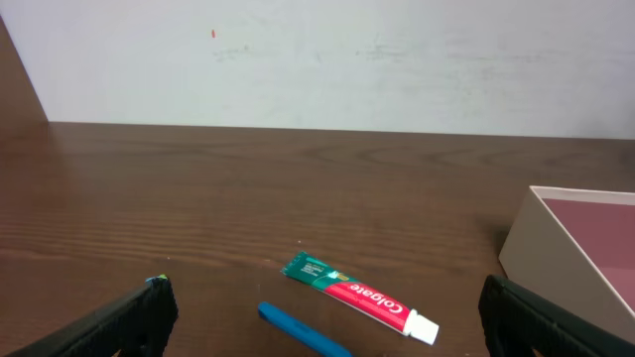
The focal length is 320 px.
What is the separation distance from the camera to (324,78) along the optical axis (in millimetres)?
566

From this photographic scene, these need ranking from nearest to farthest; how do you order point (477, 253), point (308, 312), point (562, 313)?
point (562, 313), point (308, 312), point (477, 253)

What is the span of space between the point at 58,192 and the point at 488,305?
518 millimetres

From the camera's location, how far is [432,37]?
52.3cm

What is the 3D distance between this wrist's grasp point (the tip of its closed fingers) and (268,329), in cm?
19.6

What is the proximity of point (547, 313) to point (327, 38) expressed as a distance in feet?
1.739

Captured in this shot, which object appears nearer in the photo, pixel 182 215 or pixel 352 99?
pixel 182 215

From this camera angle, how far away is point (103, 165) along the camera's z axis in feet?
1.604

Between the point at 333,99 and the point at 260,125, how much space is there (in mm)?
149

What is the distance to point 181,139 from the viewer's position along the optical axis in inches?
22.42

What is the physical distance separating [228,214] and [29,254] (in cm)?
20.2

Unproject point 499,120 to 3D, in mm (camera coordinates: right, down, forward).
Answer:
(334, -110, 598)

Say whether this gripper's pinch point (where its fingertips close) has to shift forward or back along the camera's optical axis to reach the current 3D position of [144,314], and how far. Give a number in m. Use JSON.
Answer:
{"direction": "back", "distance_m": 0.017}

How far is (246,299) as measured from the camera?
11.37 inches

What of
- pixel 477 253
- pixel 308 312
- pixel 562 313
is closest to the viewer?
pixel 562 313

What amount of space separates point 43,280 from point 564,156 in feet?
2.417

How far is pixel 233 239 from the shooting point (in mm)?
356

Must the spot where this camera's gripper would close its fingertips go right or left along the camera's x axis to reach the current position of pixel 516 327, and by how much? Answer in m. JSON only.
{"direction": "right", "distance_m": 0.049}

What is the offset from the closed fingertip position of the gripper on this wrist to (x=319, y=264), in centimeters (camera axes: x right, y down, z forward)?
(0.0, 4.8, 21.5)

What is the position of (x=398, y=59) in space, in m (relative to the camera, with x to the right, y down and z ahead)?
(0.132, -0.202, 0.545)

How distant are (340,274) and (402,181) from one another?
0.213 m

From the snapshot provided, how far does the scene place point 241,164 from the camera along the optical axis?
50.1 cm

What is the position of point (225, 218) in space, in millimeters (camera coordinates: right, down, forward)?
(-114, 47, 386)

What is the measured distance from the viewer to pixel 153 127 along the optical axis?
2.013 ft

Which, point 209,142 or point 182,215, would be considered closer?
point 182,215

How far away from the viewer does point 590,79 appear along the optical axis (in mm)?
553

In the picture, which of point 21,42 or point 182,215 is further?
point 21,42
